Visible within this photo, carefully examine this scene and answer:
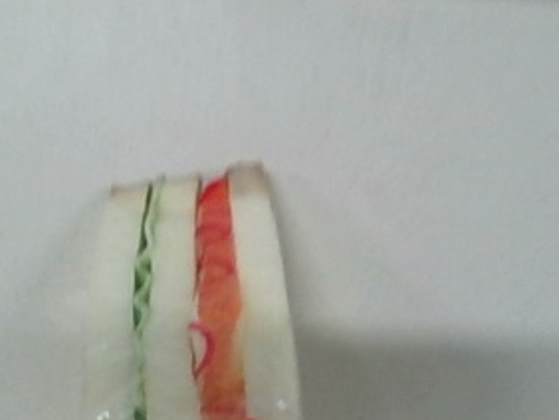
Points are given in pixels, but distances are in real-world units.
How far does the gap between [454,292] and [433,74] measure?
66mm

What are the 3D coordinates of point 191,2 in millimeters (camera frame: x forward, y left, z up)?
(232, 25, 59)

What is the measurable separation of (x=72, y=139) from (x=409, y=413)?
132 millimetres

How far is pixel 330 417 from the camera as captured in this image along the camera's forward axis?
235mm

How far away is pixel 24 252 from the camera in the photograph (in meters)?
0.230

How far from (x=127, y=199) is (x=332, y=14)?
0.263 feet

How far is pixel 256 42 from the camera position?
23.3cm

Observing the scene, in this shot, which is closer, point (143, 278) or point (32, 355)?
point (143, 278)

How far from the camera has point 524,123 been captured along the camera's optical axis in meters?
0.237

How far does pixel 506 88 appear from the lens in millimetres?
236

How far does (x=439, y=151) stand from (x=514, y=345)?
6.5cm

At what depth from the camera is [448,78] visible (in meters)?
0.236

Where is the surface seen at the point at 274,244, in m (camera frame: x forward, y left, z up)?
(0.198, 0.001, -0.009)

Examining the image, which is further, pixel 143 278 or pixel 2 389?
pixel 2 389

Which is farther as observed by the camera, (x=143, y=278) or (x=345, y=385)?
(x=345, y=385)

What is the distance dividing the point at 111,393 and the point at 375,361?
98mm

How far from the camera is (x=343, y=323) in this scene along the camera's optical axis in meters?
0.235

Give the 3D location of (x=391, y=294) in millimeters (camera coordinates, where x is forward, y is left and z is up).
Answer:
(236, -35, -26)

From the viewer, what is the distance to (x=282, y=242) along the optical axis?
9.16 inches

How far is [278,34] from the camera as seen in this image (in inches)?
9.17

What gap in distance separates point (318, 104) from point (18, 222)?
0.095m
